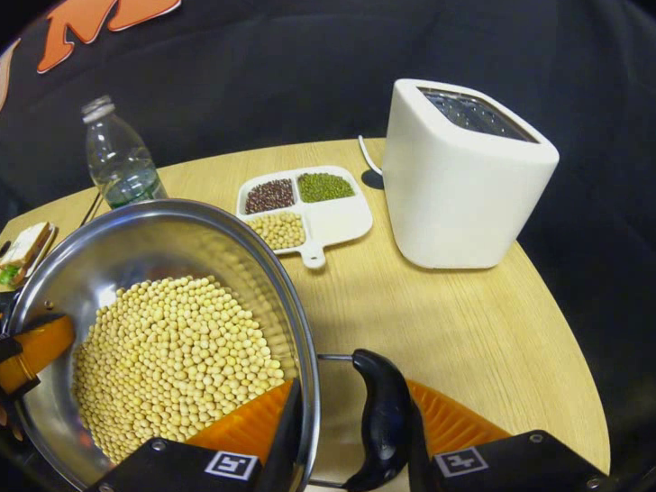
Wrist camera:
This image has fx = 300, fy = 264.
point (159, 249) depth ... 206 millimeters.
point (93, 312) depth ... 193 millimeters.
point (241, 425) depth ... 85 millimeters.
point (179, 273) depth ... 215 millimeters.
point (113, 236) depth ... 191 millimeters.
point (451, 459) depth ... 55 millimeters.
